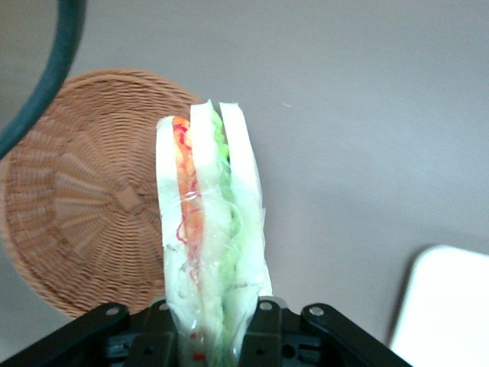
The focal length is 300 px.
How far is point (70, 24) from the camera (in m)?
0.377
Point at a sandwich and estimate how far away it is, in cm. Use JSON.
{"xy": [210, 238], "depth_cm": 12.1}
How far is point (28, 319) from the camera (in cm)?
40.9
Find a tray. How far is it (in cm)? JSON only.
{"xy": [443, 306], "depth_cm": 34.6}
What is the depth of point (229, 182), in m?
0.140
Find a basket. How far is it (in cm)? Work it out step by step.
Location: (84, 206)
Endpoints: (65, 314), (111, 69)
Size in pixels = √((111 − 65)² + (314 − 69)²) = 249 px
Real size ≈ 28.3 cm
Depth = focal length × real size ÷ size in pixels = 300 × 28.3 ÷ 249 = 34.1 cm
